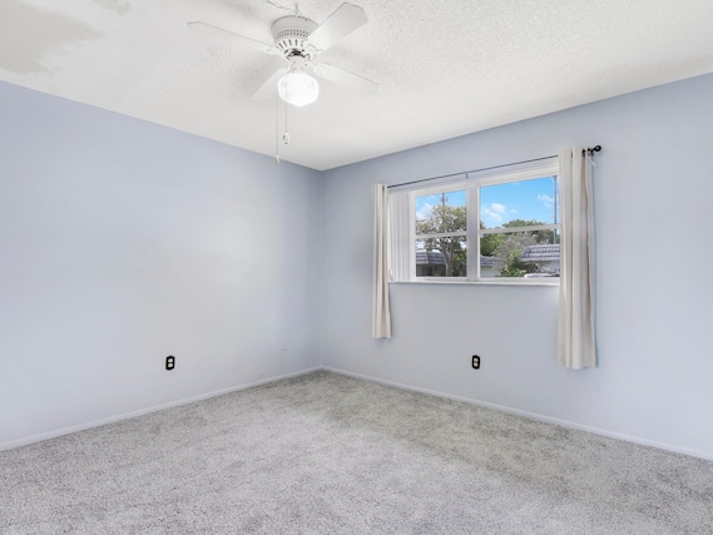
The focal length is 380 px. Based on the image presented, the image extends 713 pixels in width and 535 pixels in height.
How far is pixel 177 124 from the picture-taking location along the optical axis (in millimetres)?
3349

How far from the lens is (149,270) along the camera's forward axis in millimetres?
3334

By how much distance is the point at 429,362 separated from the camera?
146 inches

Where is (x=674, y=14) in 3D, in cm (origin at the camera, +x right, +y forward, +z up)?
(155, 180, 123)

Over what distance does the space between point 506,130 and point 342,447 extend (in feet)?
9.23

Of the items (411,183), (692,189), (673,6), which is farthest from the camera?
(411,183)

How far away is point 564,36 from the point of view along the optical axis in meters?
1.99

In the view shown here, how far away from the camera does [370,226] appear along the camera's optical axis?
425 cm

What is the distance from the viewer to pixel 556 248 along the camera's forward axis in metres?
3.01

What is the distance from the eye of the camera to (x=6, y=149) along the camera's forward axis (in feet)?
8.75

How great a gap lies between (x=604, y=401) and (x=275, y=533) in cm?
236

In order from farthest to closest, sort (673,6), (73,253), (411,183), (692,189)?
(411,183), (73,253), (692,189), (673,6)

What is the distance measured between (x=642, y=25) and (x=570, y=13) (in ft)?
1.38

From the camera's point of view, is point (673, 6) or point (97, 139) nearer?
point (673, 6)

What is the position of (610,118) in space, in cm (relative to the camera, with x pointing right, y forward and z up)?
(183, 268, 107)

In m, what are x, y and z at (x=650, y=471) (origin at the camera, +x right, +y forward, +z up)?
(1.74, 2.18, -1.20)

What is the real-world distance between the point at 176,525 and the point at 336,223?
3.32 metres

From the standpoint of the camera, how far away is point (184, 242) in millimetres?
3560

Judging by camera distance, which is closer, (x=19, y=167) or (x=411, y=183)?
(x=19, y=167)

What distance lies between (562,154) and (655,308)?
1.26m

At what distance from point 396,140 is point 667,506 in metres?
3.24

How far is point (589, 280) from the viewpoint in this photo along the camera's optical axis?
8.82 feet

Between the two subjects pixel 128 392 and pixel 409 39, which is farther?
pixel 128 392
